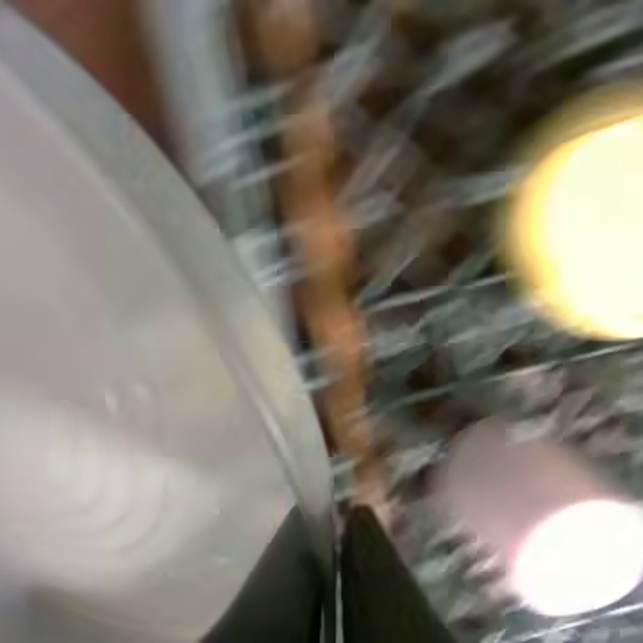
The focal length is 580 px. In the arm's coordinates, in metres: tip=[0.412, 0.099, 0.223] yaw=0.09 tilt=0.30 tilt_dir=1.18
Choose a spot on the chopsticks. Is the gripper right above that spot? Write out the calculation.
Chopsticks: pixel (318, 306)
Going straight down, the gripper lands at: (272, 319)
Gap right in the image ≈ 0.025 m
Gap up in the image ≈ 0.007 m
Image right, in the arm's axes = (cos(yaw), sin(yaw)) = (cos(0.09), sin(0.09)) = (0.996, 0.090)
Image up, in the arm's axes = (-sin(yaw), cos(yaw)) = (-0.090, 0.996)
Move = gap right × image right + gap up × image up = 0.025 × (0.996, 0.090) + 0.007 × (-0.090, 0.996) = (0.024, 0.009) m
Goal = tip + move = (0.412, 0.099) + (0.024, 0.009) = (0.436, 0.108) m
Length of the move = √(0.024² + 0.009²) = 0.026 m
Lined up (within 0.02 m)? 0.026 ≥ 0.02, so no
